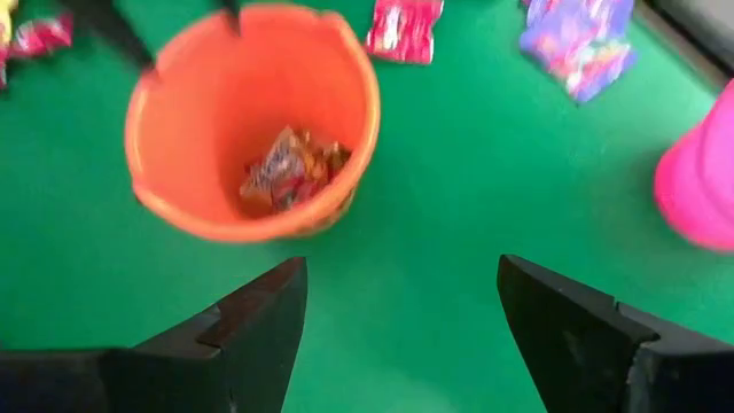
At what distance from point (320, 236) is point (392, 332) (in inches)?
4.27

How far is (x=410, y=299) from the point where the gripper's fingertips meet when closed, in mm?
232

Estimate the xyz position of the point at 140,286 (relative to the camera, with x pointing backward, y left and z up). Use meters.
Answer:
(-0.354, 0.222, -0.075)

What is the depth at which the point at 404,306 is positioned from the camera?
330 mm

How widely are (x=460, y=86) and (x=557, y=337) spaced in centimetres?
34.9

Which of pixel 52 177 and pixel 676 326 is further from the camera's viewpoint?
pixel 52 177

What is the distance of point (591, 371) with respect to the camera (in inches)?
2.71

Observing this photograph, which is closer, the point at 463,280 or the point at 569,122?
the point at 463,280

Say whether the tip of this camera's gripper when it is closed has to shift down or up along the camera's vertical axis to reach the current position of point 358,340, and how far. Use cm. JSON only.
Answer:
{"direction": "down", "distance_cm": 9.7}

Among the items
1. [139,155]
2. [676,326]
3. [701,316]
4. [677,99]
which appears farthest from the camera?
[677,99]

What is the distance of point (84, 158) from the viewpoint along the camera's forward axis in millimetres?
399

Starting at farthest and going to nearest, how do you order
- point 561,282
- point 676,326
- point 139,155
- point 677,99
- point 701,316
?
1. point 677,99
2. point 701,316
3. point 139,155
4. point 561,282
5. point 676,326

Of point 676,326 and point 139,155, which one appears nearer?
point 676,326

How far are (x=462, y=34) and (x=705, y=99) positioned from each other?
0.246 meters

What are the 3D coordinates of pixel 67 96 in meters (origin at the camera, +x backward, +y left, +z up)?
(-0.424, 0.351, 0.127)

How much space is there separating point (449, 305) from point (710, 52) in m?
0.363

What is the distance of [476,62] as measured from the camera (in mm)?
394

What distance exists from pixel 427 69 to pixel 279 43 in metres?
0.175

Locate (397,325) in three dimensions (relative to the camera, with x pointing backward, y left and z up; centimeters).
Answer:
(-32.6, -2.1, -10.2)

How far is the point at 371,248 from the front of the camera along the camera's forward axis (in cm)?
34.7

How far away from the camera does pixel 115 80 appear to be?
425 mm

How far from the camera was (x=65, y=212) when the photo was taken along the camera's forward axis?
1.255 ft

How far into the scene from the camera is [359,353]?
322mm

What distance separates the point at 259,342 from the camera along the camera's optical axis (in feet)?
0.235

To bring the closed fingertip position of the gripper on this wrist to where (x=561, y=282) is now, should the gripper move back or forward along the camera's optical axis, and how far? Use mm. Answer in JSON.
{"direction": "back", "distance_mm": 23}

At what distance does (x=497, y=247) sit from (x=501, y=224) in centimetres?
2.2

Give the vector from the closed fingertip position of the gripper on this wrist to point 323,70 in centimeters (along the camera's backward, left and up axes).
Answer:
(-17.5, 4.8, 12.3)
